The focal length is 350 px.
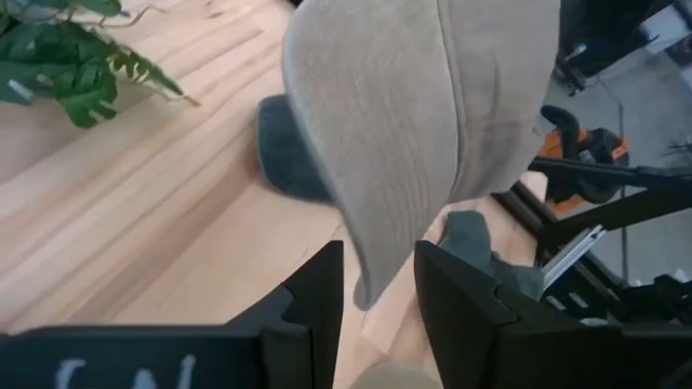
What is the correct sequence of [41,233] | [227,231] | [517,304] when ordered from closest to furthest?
1. [517,304]
2. [41,233]
3. [227,231]

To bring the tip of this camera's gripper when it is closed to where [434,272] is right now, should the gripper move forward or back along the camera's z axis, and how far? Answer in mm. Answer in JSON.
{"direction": "back", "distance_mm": 24}

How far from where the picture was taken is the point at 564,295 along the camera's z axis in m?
0.701

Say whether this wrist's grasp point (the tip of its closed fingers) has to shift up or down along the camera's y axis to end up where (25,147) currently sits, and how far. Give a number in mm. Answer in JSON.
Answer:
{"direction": "up", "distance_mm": 63}

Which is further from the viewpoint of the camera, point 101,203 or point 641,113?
point 641,113

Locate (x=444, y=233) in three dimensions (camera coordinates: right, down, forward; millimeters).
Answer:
(146, 55, 533)

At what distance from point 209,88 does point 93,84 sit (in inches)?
6.42

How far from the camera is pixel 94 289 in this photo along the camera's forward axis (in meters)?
0.292

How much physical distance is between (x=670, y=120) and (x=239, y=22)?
544.2 cm

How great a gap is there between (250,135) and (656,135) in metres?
5.176

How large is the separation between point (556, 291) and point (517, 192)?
228mm

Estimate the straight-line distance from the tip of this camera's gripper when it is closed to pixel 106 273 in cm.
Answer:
29.5

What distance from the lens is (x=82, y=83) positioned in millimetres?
266

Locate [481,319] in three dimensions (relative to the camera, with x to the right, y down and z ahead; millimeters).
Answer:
(24, 22, 63)

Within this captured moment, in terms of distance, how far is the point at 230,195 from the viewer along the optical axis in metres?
0.387

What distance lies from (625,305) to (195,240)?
2.602 ft

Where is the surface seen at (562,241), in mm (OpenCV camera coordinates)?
(381, 78, 619)

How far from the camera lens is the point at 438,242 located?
521mm

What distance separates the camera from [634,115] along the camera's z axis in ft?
13.056

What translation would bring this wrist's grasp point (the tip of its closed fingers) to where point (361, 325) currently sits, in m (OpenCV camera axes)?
(0.005, 0.129, 0.294)

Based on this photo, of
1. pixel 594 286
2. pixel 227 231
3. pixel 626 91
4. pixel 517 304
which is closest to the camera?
pixel 517 304

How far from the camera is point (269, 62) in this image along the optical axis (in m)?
0.491

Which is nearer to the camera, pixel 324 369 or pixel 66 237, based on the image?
pixel 324 369

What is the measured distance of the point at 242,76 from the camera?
0.459 meters

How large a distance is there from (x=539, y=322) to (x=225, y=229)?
1.146 feet

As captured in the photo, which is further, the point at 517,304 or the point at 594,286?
the point at 594,286

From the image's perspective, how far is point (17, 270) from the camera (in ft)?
0.892
